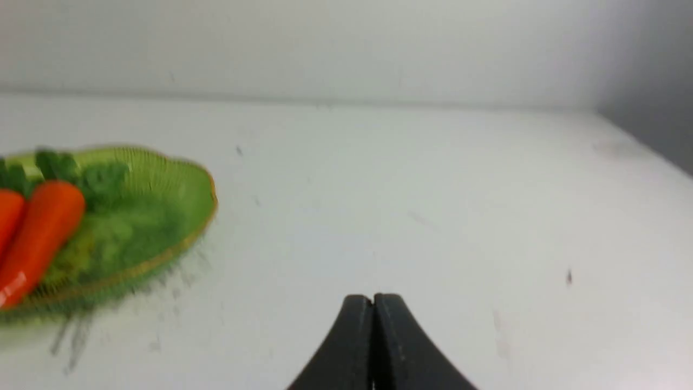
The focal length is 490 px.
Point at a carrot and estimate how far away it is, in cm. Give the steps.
Position in the image: (40, 233)
Opposite edges: (13, 236), (54, 255)
Apparent size = sqrt((54 - 13)^2 + (255 - 236)^2) = 45 px
Real size ≈ 3.5 cm
Depth = focal length * real size / apparent size = 490 * 3.5 / 45 = 38.1 cm
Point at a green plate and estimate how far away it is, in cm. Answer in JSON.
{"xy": [178, 179], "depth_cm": 46.7}
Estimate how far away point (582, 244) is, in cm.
45.2
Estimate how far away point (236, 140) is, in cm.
61.1
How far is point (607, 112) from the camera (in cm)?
83.8
